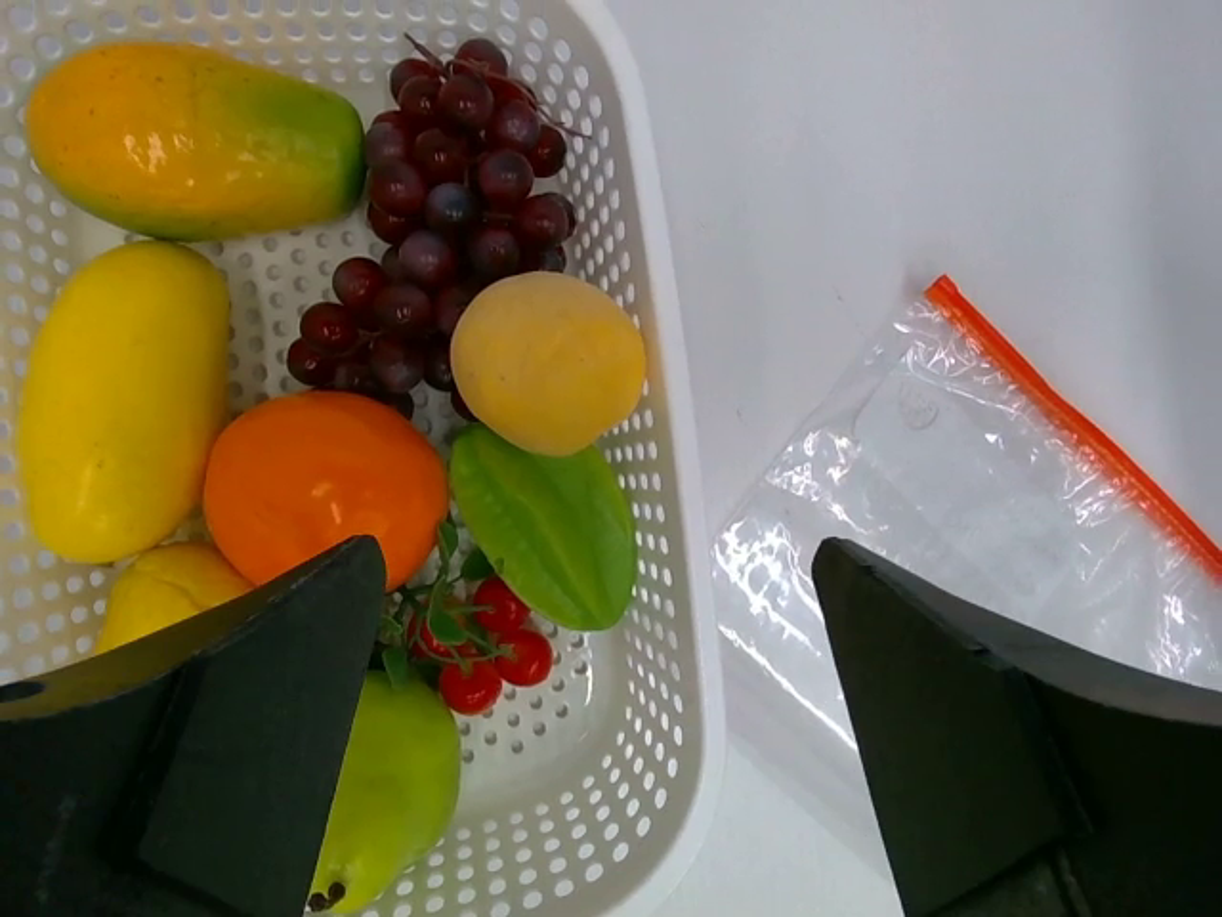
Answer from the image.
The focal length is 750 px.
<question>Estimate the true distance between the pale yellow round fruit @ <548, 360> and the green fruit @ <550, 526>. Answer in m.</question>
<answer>0.07 m.</answer>
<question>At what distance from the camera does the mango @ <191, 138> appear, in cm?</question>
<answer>25 cm.</answer>
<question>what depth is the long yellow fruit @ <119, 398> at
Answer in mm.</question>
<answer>245 mm.</answer>
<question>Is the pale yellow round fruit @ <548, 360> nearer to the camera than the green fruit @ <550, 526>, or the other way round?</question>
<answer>The pale yellow round fruit.</answer>
